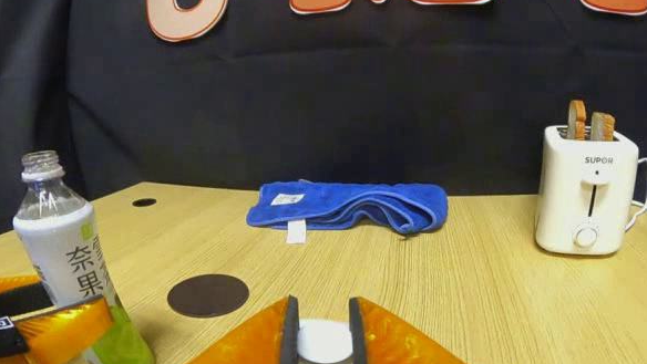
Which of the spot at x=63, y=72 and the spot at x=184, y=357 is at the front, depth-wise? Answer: spot at x=184, y=357
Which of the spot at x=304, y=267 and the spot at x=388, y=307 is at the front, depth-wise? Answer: spot at x=388, y=307
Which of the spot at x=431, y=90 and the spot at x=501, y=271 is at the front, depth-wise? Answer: spot at x=501, y=271
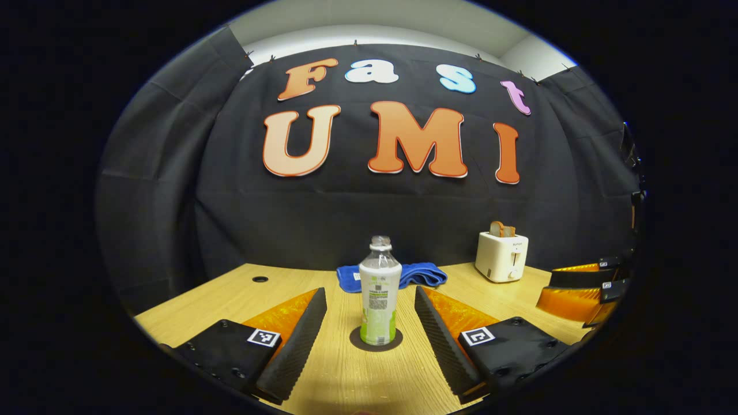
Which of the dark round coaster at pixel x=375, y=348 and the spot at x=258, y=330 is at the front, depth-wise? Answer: spot at x=258, y=330
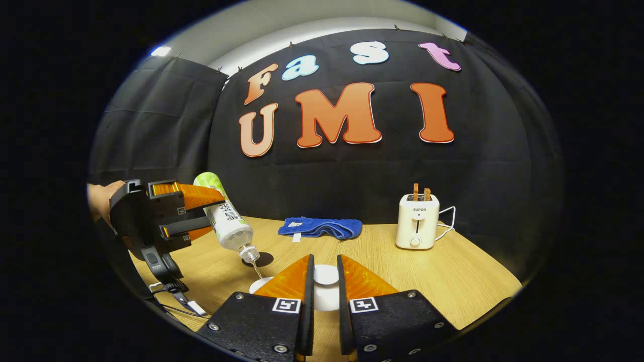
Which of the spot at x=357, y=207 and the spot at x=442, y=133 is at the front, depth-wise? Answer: spot at x=442, y=133
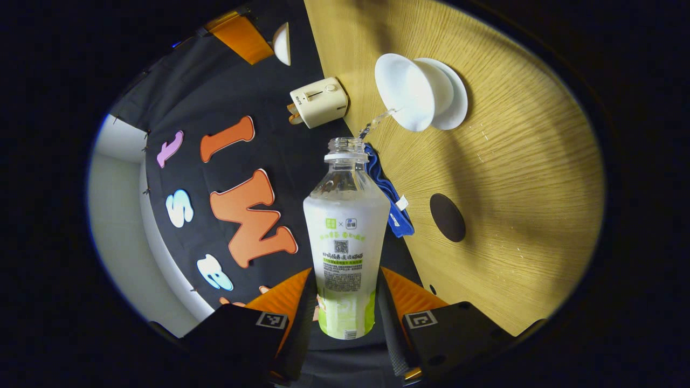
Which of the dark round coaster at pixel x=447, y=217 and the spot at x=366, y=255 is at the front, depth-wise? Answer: spot at x=366, y=255
